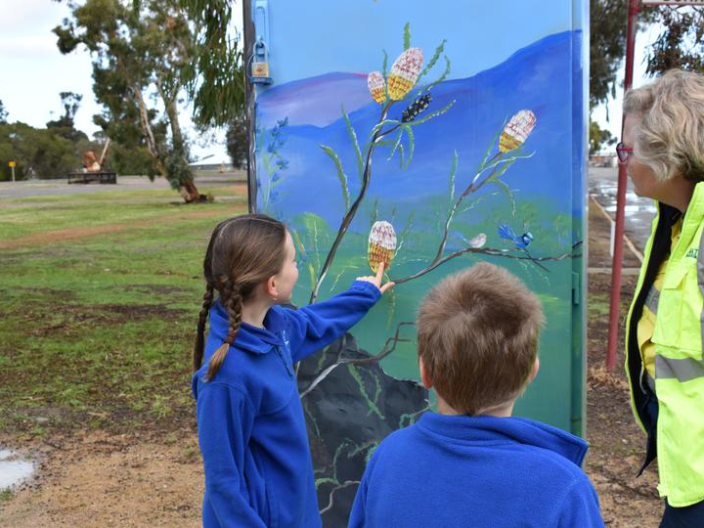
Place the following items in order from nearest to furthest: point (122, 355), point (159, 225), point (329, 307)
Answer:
point (329, 307) < point (122, 355) < point (159, 225)

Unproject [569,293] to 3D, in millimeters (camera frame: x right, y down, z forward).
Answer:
(682, 94, 2374)

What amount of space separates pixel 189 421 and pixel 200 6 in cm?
310

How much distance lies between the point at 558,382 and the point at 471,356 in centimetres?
122

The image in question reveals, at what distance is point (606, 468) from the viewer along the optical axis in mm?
4021

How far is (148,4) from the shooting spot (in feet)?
78.8

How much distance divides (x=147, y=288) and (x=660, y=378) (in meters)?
8.39

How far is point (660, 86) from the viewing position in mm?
1720

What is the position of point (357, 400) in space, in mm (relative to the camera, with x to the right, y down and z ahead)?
(19, 473, 2631)

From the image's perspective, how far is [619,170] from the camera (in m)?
4.37

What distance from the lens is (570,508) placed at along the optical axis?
1.22 m

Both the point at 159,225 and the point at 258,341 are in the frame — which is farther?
the point at 159,225

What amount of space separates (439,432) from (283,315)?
39.7 inches

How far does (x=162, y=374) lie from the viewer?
19.1ft

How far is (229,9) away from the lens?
19.2 ft

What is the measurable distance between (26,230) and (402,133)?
16624mm

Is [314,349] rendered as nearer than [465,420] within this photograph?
No

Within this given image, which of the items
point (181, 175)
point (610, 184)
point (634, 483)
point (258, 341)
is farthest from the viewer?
point (610, 184)

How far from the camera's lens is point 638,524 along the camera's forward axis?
3420 mm

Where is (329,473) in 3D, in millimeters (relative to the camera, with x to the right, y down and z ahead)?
(-81, 742, 2684)

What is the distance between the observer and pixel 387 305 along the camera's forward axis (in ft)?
8.37

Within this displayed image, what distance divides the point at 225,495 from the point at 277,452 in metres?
0.19

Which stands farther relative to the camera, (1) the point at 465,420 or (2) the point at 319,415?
(2) the point at 319,415
